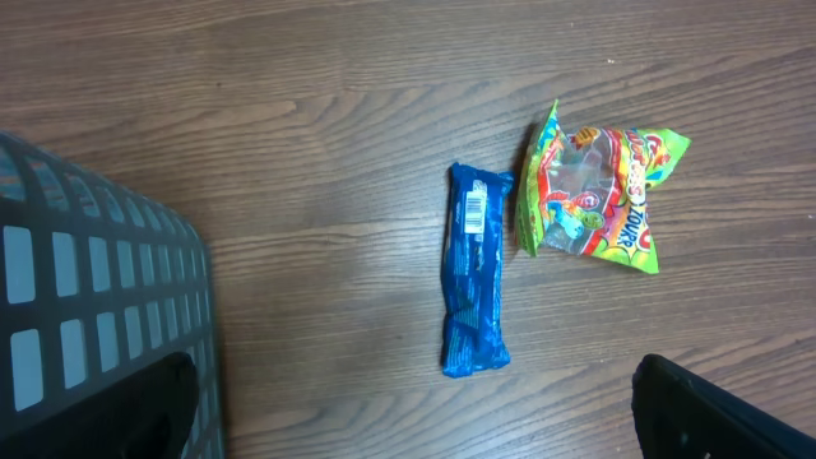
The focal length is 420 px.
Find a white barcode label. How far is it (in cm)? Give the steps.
Location: (474, 196)
Endpoints: (473, 232), (476, 189)
Span in pixels = √((476 - 473)² + (232 - 189)²) = 43 px
Physical span ≈ 3.9 cm
Depth = focal length · physical span / span in pixels = 420 · 3.9 / 43 = 38.1 cm
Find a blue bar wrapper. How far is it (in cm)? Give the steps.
Location: (474, 351)
Endpoints: (474, 370), (478, 170)
Span in pixels = √((478 - 474)² + (370 - 170)²) = 200 px
Physical span ≈ 18.0 cm
Depth = focal length · physical span / span in pixels = 420 · 18.0 / 200 = 37.8 cm
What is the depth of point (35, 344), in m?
0.148
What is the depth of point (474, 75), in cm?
40.5
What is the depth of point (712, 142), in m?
0.414
